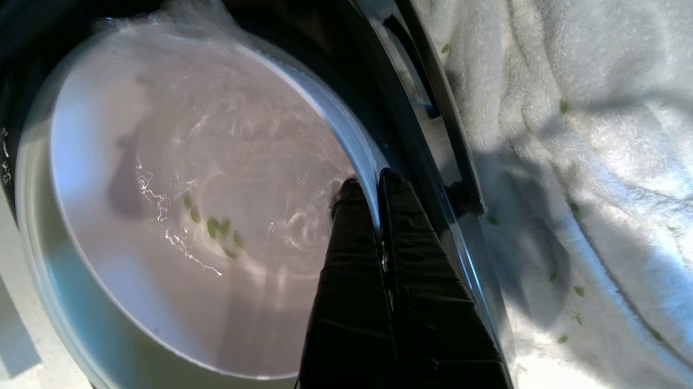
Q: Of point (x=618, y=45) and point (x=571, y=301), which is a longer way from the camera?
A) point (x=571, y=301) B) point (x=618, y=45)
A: A
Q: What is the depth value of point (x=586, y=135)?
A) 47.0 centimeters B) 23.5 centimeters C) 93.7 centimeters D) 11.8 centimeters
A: B
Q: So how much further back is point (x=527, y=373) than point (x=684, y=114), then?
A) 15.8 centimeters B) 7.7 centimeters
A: B
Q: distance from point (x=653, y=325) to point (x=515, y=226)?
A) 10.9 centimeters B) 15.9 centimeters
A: A
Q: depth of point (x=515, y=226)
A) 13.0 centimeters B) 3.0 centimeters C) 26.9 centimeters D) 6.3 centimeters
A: C
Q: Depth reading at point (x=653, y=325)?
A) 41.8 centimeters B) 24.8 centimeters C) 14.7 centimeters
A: B
